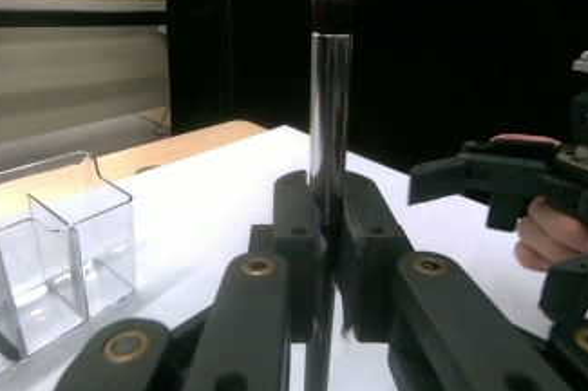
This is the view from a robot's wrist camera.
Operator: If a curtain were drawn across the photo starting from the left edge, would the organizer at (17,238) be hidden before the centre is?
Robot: yes
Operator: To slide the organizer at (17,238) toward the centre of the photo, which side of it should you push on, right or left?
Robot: left
